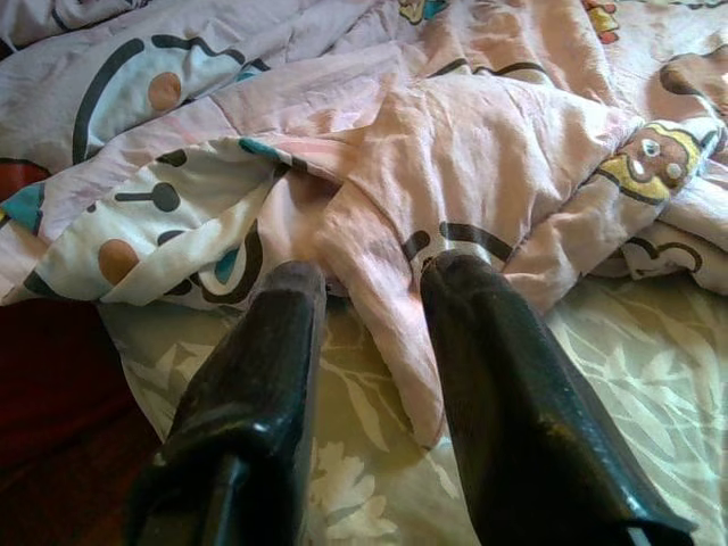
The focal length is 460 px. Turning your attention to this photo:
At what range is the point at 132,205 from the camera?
286 mm

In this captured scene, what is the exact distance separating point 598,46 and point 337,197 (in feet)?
1.422

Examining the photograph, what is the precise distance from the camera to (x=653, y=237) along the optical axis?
0.297 meters

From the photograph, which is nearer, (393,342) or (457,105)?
(393,342)

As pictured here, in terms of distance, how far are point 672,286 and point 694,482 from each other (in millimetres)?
139

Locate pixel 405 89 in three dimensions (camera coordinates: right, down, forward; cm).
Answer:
(3.3, -12.6, 32.1)

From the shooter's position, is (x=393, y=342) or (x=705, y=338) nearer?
(x=393, y=342)

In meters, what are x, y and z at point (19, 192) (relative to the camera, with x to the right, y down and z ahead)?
(-0.242, -0.054, 0.326)

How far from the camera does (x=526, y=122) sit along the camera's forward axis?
0.959 feet

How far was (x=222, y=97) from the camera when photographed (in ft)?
1.289

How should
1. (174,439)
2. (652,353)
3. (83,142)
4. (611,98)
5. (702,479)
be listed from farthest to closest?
1. (611,98)
2. (83,142)
3. (652,353)
4. (702,479)
5. (174,439)

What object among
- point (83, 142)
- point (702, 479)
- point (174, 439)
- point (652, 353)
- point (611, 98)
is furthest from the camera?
point (611, 98)

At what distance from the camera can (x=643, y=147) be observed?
290mm

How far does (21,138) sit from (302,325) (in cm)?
37.7

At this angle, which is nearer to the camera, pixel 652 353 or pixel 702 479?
pixel 702 479

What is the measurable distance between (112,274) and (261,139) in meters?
0.127

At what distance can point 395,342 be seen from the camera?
245 mm

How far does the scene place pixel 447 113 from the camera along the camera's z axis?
29.2 centimetres

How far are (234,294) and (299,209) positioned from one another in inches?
2.60

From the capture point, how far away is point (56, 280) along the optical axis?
10.87 inches

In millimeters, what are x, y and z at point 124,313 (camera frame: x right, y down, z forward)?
(-165, 32, 322)

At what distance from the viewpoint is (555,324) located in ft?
0.982

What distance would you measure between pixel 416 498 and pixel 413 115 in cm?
22.6
